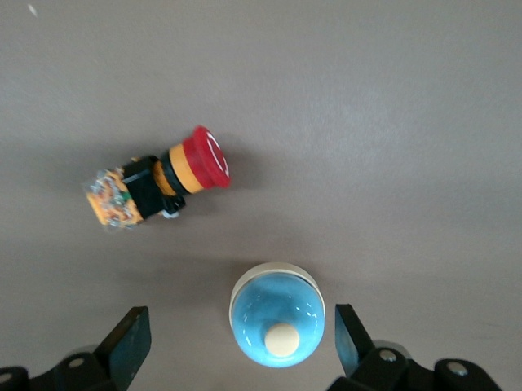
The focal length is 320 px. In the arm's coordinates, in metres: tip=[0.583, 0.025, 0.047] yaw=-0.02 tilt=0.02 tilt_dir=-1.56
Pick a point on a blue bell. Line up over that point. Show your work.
Blue bell: at (277, 314)
Going straight down, the gripper lands at: (244, 287)
Error right in the picture ~ 0.019 m
Error up in the picture ~ -0.011 m
Picture right, in the arm's axes = (cos(yaw), sin(yaw)) = (cos(-0.02), sin(-0.02)) = (1.000, -0.020)
Picture up, in the arm's axes = (-sin(yaw), cos(yaw)) = (0.020, 1.000)
Move = error right * picture right + error up * picture up = 0.019 * (1.000, -0.020) + (-0.011) * (0.020, 1.000) = (0.019, -0.011) m
New position = tip + move = (0.583, 0.025) + (0.019, -0.011) = (0.602, 0.014) m
Distance to move = sqrt(0.019**2 + (-0.011)**2) = 0.022 m
Lined up to begin with (within 0.02 m)? 0.022 >= 0.02, so no
